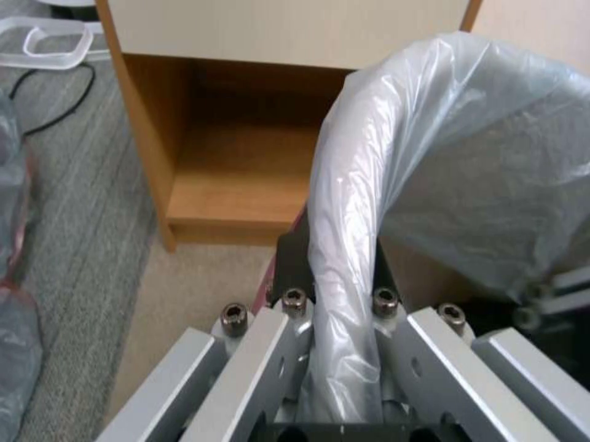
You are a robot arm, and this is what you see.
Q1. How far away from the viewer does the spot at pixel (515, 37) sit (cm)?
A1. 69.5 cm.

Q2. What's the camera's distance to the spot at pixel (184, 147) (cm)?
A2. It's about 55.1 cm away.

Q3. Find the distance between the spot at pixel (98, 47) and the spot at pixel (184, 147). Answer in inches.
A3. Around 20.2 in, point to point.

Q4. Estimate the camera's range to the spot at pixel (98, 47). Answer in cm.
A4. That's 82.6 cm.

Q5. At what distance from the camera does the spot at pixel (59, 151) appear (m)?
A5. Its depth is about 0.622 m.

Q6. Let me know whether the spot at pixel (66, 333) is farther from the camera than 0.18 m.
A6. yep

